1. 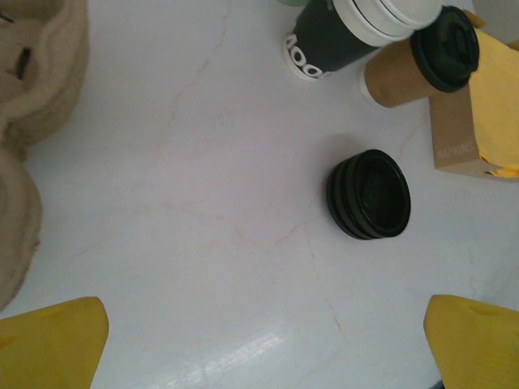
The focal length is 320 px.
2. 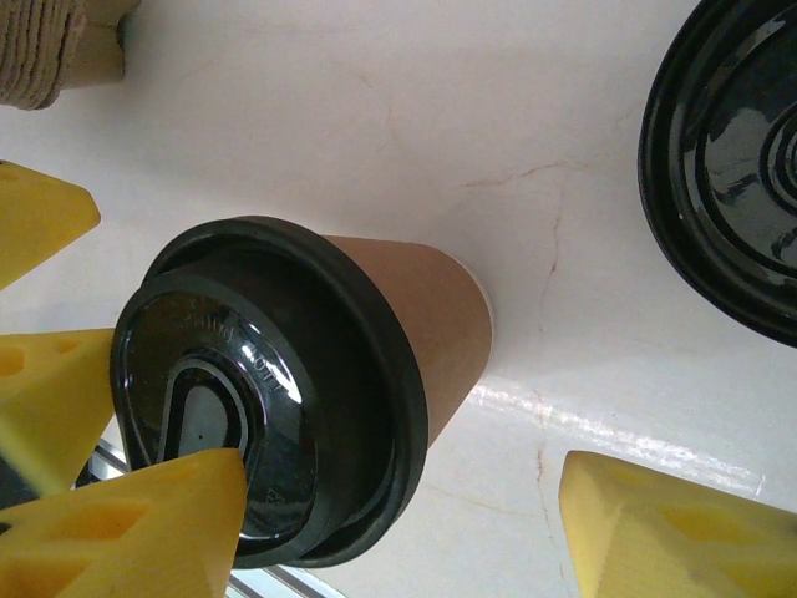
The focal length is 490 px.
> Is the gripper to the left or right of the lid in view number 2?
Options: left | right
right
